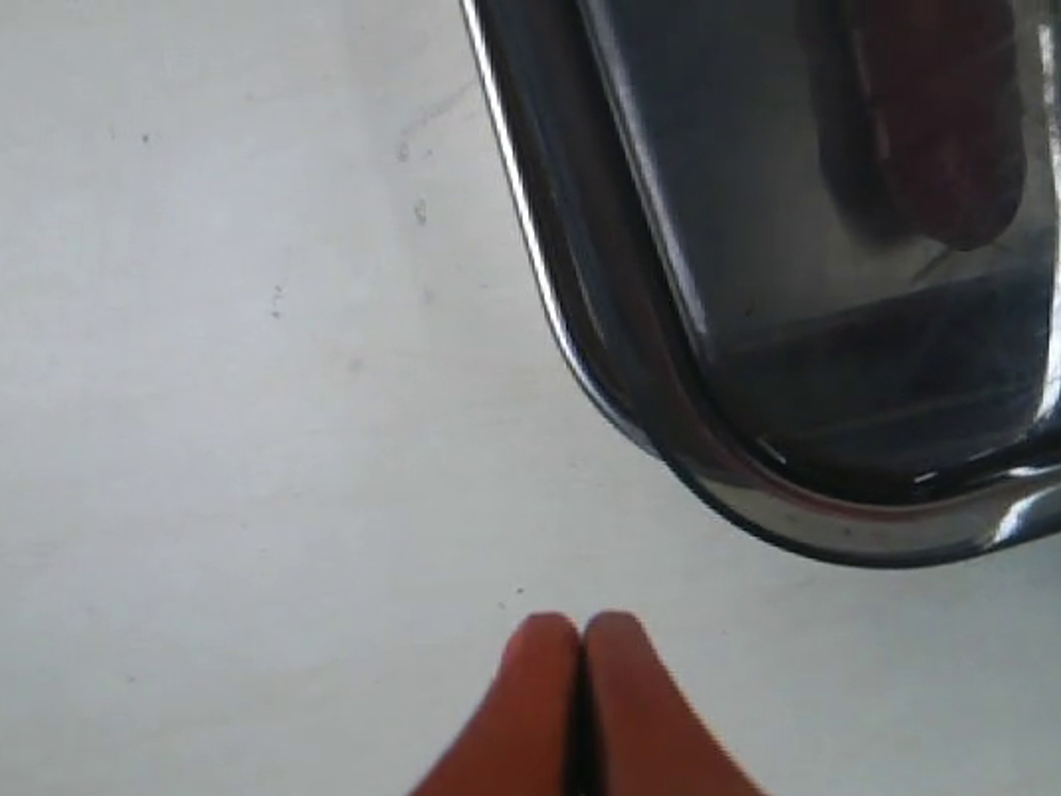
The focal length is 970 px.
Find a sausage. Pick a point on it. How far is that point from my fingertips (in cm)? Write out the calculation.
Where the fingertips would meet: pixel (583, 690), depth ~ 12.0 cm
Sausage: pixel (941, 137), depth ~ 20.6 cm
Ahead = object depth - fingertip depth = 20.6 - 12.0 = 8.6 cm
Right of the fingertips ~ 7.6 cm
Down from the fingertips ~ -9.3 cm
Straight-line distance = sqrt(ahead**2 + right**2 + down**2) = sqrt(8.6**2 + 7.6**2 + (-9.3)**2) = 14.8 cm
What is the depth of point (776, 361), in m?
0.215
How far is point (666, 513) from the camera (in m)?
0.223
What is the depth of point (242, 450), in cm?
21.9
